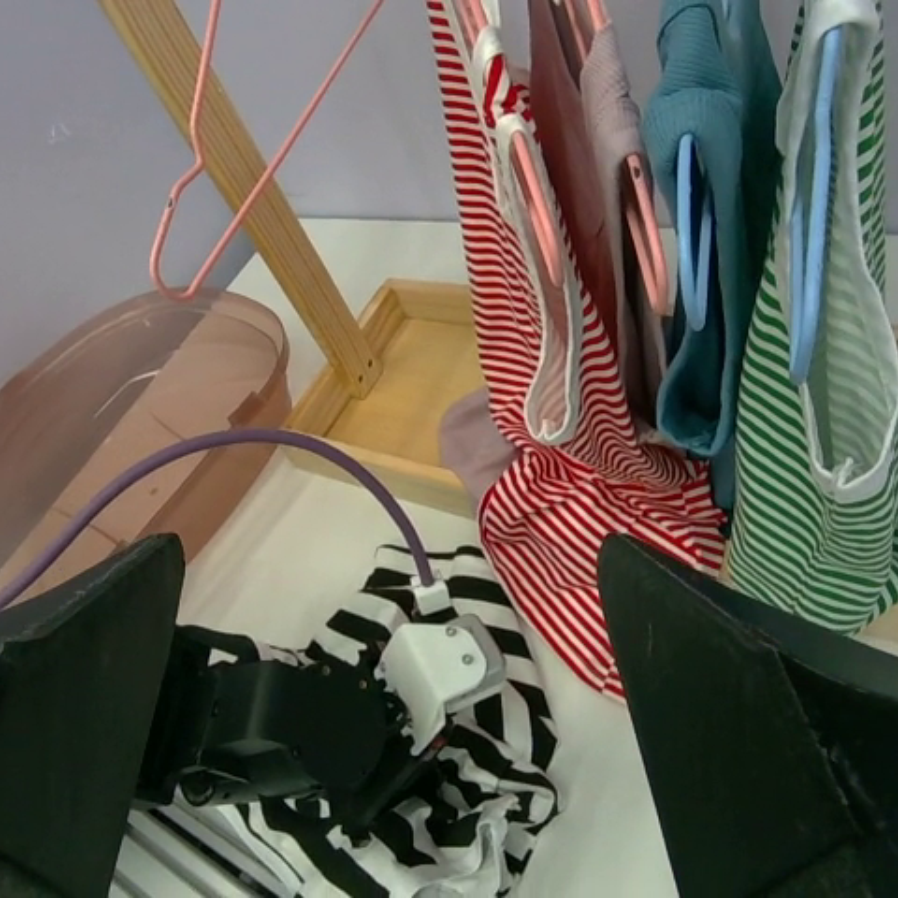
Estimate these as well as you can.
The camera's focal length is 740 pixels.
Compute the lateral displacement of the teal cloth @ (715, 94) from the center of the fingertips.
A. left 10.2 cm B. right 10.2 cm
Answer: B
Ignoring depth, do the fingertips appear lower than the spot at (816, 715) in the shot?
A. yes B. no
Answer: B
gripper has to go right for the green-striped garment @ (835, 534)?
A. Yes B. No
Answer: A
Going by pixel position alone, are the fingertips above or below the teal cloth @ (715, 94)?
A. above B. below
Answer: B
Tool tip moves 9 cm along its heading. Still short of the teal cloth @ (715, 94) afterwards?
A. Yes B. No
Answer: A
